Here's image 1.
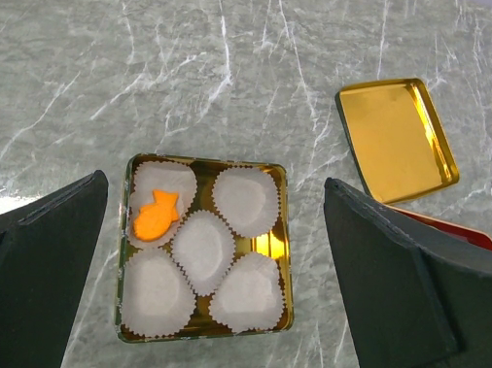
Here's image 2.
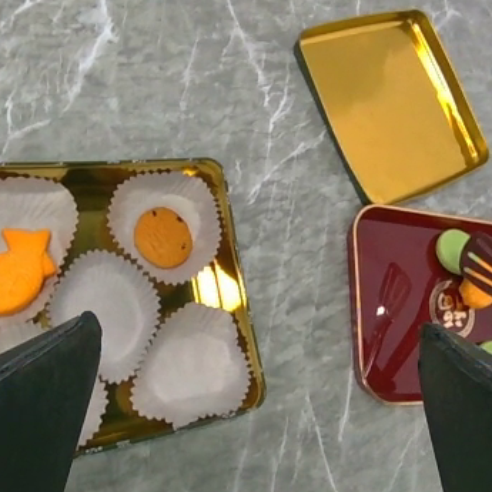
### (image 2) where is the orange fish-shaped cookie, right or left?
Left

